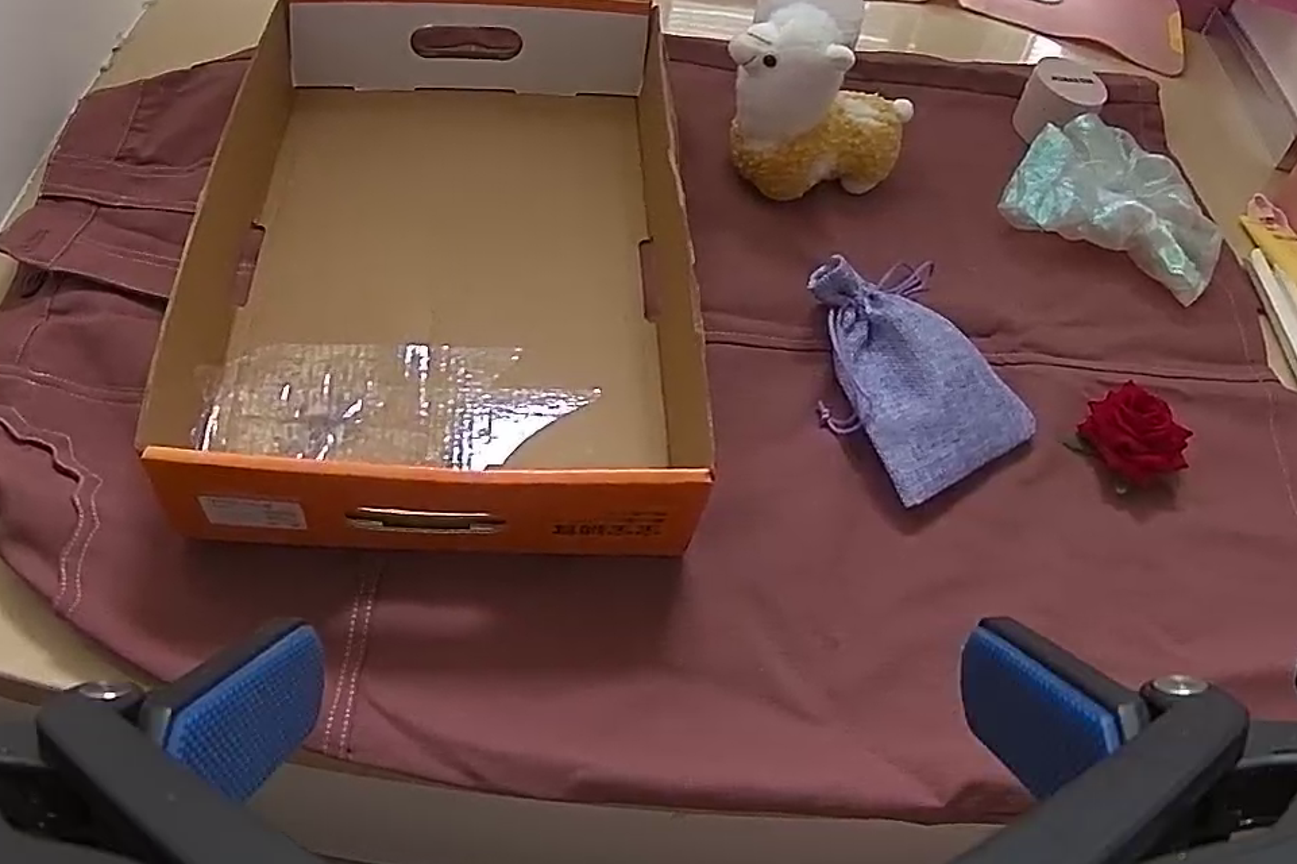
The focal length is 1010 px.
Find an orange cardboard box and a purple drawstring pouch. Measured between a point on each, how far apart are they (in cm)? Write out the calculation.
Orange cardboard box: at (452, 168), depth: about 56.4 cm
Purple drawstring pouch: at (933, 405), depth: about 46.7 cm
Gap across the image: about 28.1 cm
Depth gap = 56.4 - 46.7 = 9.7 cm
Distance = sqrt(gap across the image^2 + depth gap^2) = sqrt(28.1^2 + 9.7^2) = 29.7 cm
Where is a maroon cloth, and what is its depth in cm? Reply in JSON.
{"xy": [783, 667], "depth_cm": 41.1}
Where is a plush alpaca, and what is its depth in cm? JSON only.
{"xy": [805, 131], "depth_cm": 54.6}
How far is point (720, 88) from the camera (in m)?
0.639
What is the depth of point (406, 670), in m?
0.390
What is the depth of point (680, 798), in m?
0.368
